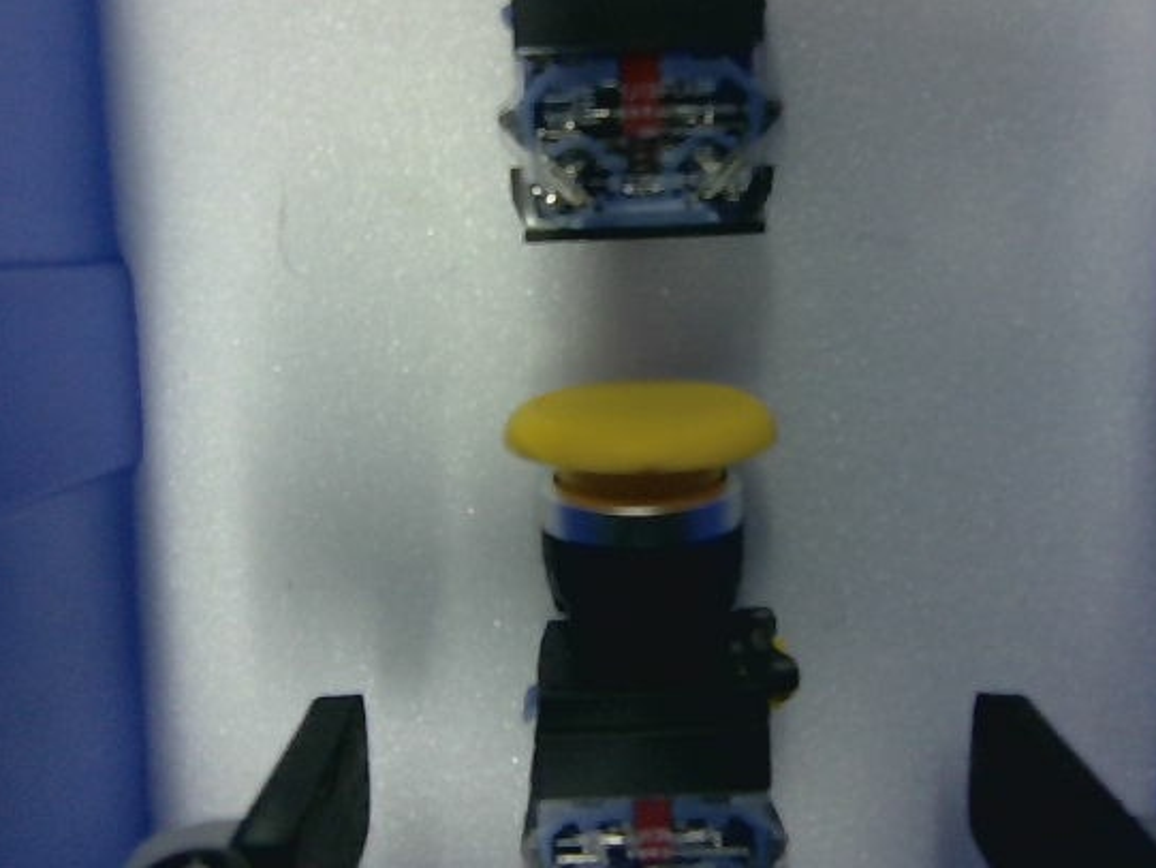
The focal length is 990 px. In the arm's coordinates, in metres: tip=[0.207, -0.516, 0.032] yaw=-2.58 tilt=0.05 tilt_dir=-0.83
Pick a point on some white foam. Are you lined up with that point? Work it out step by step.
White foam: at (945, 313)
Going straight down, the gripper lands at: (678, 714)
Error right in the picture: about 0.045 m
Error up in the picture: about 0.064 m
Picture right, in the arm's axes = (cos(yaw), sin(yaw)) = (cos(-2.58), sin(-2.58)) = (-0.846, -0.533)
Picture up, in the arm's axes = (-sin(yaw), cos(yaw)) = (0.533, -0.846)
Move = error right * picture right + error up * picture up = 0.045 * (-0.846, -0.533) + 0.064 * (0.533, -0.846) = (-0.004, -0.078) m
New position = tip + move = (0.207, -0.516) + (-0.004, -0.078) = (0.203, -0.594) m
Length of the move = sqrt((-0.004)^2 + (-0.078)^2) = 0.078 m
Lined up (within 0.02 m)? 0.078 >= 0.02, so no
